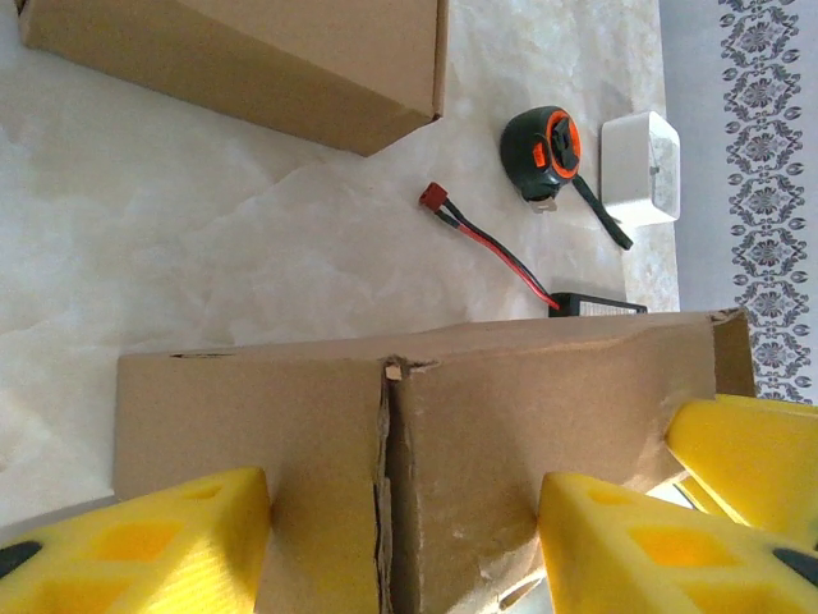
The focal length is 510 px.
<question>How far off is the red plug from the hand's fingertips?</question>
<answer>21.7 centimetres</answer>
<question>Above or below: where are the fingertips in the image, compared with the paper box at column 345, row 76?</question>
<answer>below</answer>
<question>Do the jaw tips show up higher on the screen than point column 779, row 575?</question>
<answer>yes</answer>
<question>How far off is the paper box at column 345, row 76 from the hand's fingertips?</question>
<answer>16.1 centimetres</answer>
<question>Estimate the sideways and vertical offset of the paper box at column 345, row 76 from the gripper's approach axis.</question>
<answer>2.3 centimetres left, then 6.9 centimetres up</answer>
